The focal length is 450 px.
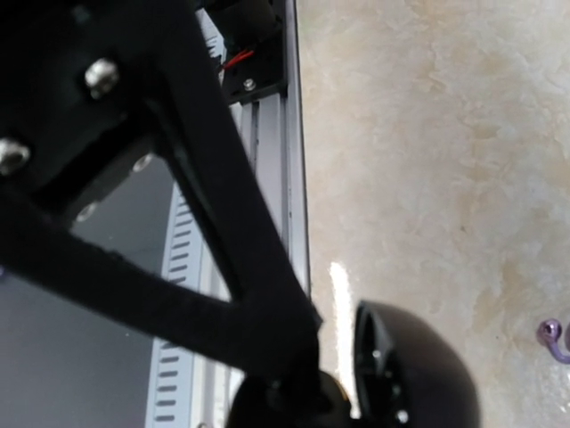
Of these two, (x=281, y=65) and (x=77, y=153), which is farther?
(x=281, y=65)

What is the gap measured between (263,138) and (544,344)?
0.28m

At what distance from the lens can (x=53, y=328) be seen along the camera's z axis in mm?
399

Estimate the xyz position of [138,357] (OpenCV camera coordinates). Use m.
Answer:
(-0.112, 0.112, 0.340)

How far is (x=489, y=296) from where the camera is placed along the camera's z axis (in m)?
0.25

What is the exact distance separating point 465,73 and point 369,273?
186 millimetres

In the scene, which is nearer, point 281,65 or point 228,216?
point 228,216

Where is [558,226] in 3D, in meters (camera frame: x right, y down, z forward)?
(0.172, 0.008, 0.254)

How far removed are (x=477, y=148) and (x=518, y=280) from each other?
103 mm

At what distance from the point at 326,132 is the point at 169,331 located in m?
0.32

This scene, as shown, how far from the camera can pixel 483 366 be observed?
0.773 ft

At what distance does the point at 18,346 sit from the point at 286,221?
0.993ft

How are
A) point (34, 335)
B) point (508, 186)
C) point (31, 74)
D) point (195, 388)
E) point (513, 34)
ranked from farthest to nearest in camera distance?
point (34, 335), point (513, 34), point (195, 388), point (508, 186), point (31, 74)

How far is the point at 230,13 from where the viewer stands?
43.6cm

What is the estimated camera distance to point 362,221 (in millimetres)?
318

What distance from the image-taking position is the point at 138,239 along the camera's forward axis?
16.04 inches

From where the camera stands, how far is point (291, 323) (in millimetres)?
84

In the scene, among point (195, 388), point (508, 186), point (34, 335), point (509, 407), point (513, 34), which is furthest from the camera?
point (34, 335)

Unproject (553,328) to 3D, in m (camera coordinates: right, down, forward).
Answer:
(0.147, 0.062, 0.220)

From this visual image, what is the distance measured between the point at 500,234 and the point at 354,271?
0.10m

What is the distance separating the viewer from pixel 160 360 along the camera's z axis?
1.079 ft

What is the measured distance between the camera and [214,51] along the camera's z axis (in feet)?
1.72
